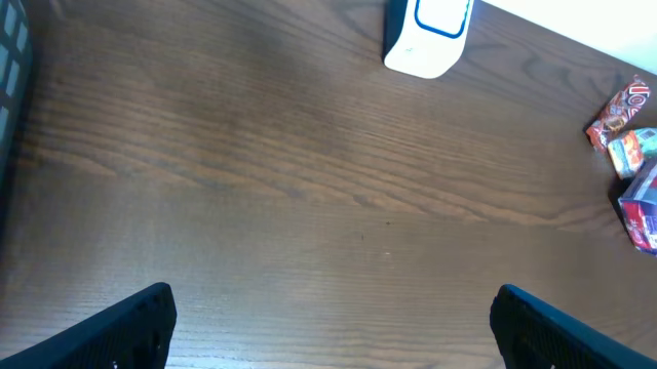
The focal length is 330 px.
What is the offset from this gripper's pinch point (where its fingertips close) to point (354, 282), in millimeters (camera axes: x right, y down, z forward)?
(27, 76, 282)

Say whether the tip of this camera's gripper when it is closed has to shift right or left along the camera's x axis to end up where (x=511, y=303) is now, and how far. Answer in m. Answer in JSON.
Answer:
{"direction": "right", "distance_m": 0.048}

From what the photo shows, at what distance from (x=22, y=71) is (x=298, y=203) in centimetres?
27.2

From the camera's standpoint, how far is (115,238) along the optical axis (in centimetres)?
29.8

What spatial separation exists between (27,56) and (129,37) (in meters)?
0.08

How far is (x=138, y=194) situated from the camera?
0.31 m

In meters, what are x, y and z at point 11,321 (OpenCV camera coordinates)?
(-0.256, 0.109, 0.265)

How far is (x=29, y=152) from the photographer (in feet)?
0.93

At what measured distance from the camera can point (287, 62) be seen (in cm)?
38.6

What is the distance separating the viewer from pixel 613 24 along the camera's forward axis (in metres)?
0.56

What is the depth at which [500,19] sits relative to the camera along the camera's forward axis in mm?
533

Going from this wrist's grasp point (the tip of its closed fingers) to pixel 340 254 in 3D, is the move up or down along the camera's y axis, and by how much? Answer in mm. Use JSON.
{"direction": "down", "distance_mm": 44}

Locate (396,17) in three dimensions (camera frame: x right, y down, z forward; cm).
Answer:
(8.0, -20.7, 40.9)

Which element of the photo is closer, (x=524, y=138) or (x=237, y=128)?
(x=237, y=128)

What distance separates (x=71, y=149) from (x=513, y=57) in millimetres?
602

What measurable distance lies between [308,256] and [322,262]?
0.02 m

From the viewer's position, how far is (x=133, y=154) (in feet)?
1.03

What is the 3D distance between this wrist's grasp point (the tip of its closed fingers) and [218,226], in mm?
262

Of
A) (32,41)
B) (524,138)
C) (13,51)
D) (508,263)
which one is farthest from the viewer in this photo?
(524,138)

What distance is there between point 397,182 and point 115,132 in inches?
12.14

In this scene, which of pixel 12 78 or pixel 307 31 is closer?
pixel 12 78

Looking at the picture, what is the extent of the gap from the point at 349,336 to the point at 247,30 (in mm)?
361

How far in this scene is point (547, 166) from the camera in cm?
52.4

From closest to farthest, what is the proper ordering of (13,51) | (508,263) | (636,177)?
(13,51)
(508,263)
(636,177)

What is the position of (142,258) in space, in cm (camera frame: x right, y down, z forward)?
(-17.4, 6.8, 30.4)

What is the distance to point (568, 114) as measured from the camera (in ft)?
1.84
